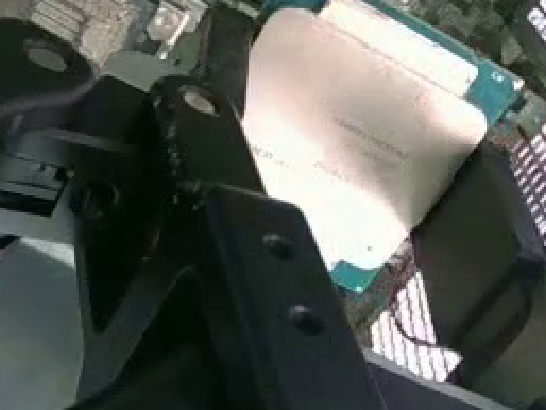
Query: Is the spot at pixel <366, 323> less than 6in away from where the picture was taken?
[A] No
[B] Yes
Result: [A]
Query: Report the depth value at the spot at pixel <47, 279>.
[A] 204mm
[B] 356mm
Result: [B]
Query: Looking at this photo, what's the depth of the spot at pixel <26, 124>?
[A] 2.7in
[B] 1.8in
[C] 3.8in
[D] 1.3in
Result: [C]
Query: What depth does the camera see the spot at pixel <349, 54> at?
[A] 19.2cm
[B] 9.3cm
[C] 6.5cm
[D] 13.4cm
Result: [D]
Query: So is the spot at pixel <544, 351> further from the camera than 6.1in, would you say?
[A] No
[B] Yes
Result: [A]
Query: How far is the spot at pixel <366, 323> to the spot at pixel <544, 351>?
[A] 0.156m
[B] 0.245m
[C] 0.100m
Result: [B]
